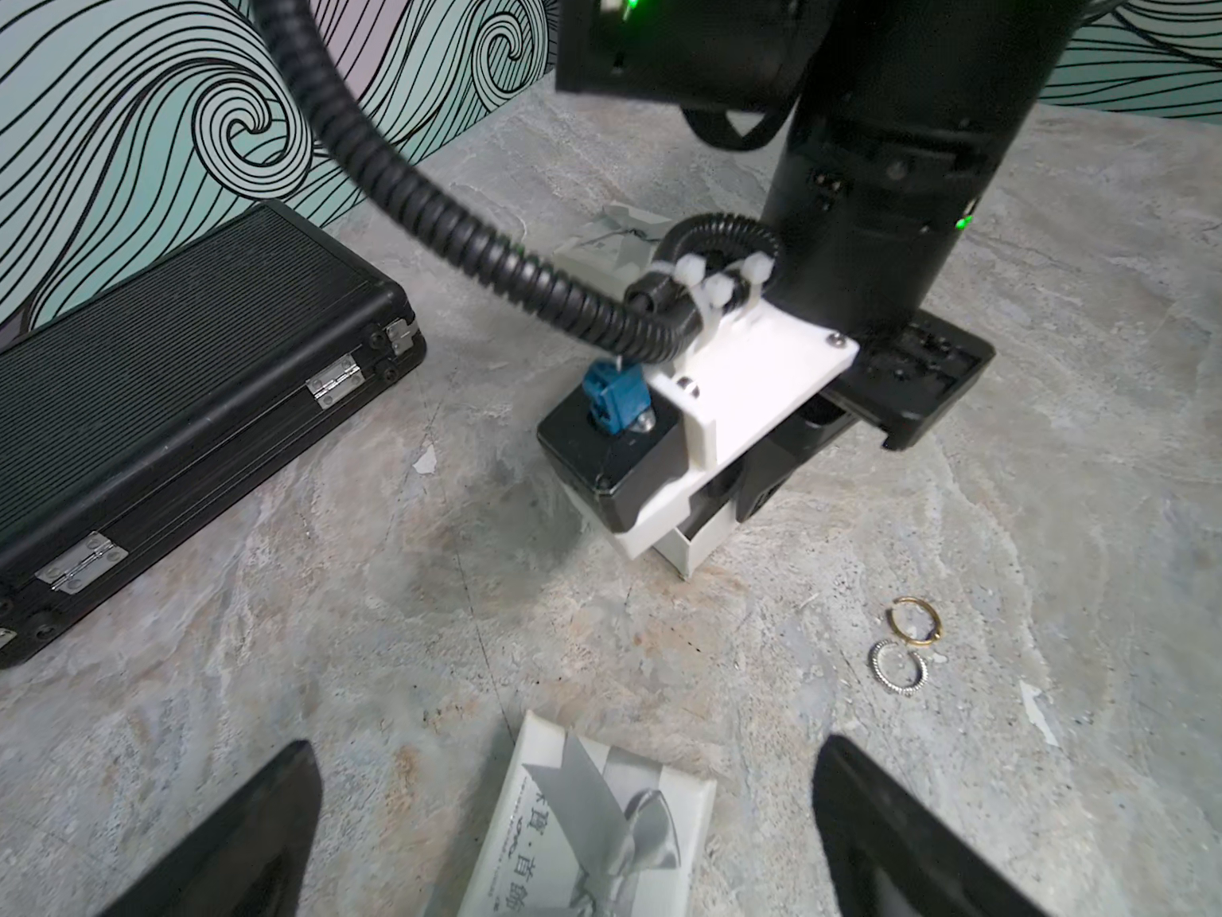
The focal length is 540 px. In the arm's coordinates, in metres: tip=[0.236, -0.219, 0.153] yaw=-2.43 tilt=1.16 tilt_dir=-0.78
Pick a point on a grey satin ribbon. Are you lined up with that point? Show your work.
Grey satin ribbon: pixel (620, 839)
Where the gripper would land, going straight down: (620, 826)
Gap right in the image ≈ 0.000 m
Gap up in the image ≈ -0.003 m
Image right, in the arm's axes = (cos(yaw), sin(yaw)) = (cos(-2.43), sin(-2.43)) = (-0.757, -0.653)
Image up, in the arm's axes = (-sin(yaw), cos(yaw)) = (0.653, -0.757)
Move = gap right × image right + gap up × image up = 0.000 × (-0.757, -0.653) + (-0.003) × (0.653, -0.757) = (-0.002, 0.002) m
Goal = tip + move = (0.236, -0.219) + (-0.002, 0.002) = (0.234, -0.217) m
Length of the move = √((-0.002)² + 0.002²) = 0.003 m
Lined up (within 0.02 m)? 0.003 < 0.02, so yes
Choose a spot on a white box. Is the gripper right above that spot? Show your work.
White box: pixel (589, 795)
Where the gripper would land, going straight down: (620, 826)
Gap right in the image ≈ -0.011 m
Gap up in the image ≈ 0.009 m
Image right, in the arm's axes = (cos(yaw), sin(yaw)) = (cos(-2.43), sin(-2.43)) = (-0.757, -0.653)
Image up, in the arm's axes = (-sin(yaw), cos(yaw)) = (0.653, -0.757)
Move = gap right × image right + gap up × image up = -0.011 × (-0.757, -0.653) + 0.009 × (0.653, -0.757) = (0.014, 0.000) m
Goal = tip + move = (0.236, -0.219) + (0.014, 0.000) = (0.250, -0.219) m
Length of the move = √(0.014² + 0.000²) = 0.014 m
Lined up (within 0.02 m)? 0.014 < 0.02, so yes
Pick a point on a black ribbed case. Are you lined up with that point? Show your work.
Black ribbed case: pixel (53, 467)
Where the gripper would land, going straight down: (620, 826)
Gap right in the image ≈ -0.305 m
Gap up in the image ≈ 0.160 m
Image right, in the arm's axes = (cos(yaw), sin(yaw)) = (cos(-2.43), sin(-2.43)) = (-0.757, -0.653)
Image up, in the arm's axes = (-sin(yaw), cos(yaw)) = (0.653, -0.757)
Move = gap right × image right + gap up × image up = -0.305 × (-0.757, -0.653) + 0.160 × (0.653, -0.757) = (0.335, 0.078) m
Goal = tip + move = (0.236, -0.219) + (0.335, 0.078) = (0.571, -0.141) m
Length of the move = √(0.335² + 0.078²) = 0.344 m
Lined up (within 0.02 m)? 0.344 ≥ 0.02, so no
